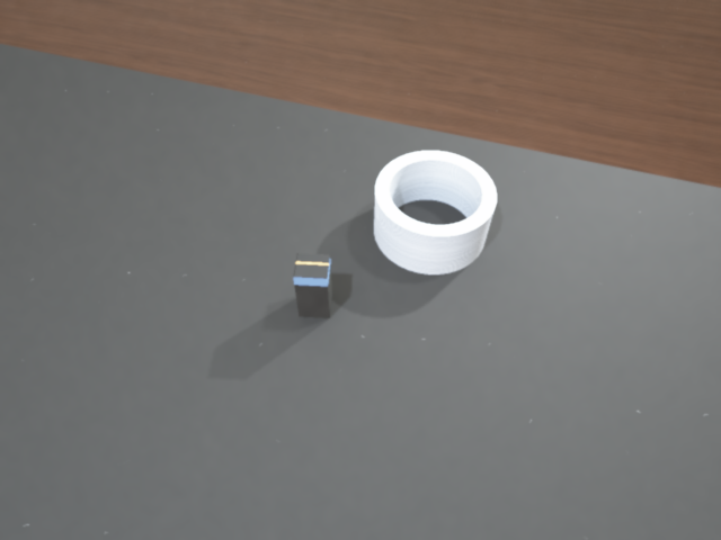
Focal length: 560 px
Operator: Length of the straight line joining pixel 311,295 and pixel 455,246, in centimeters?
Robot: 12 centimeters
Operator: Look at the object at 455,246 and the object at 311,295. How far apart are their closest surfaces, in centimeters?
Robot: 6 centimeters
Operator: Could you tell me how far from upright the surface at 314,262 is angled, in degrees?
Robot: 90°
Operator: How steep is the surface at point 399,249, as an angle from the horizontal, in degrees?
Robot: 90°
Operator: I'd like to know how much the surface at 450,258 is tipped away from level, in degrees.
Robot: 90°
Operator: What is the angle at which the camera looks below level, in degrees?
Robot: 52°
